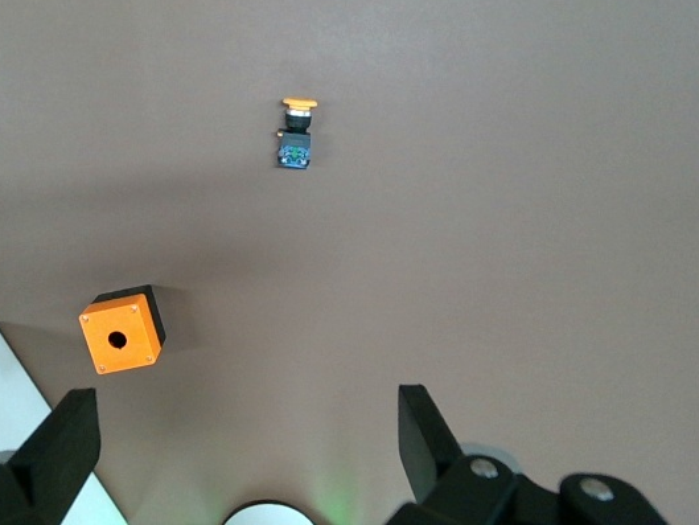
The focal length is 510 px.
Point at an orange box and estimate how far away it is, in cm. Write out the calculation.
Pixel: (122, 323)
Opposite edges: (87, 341), (160, 319)
Span in the image = √((160 − 87)² + (341 − 319)²) = 76 px
Physical span ≈ 8.7 cm
Depth = focal length × physical span / span in the image = 510 × 8.7 / 76 = 58.4 cm
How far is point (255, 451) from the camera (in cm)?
69.6
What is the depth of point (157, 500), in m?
0.714
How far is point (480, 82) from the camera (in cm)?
58.6
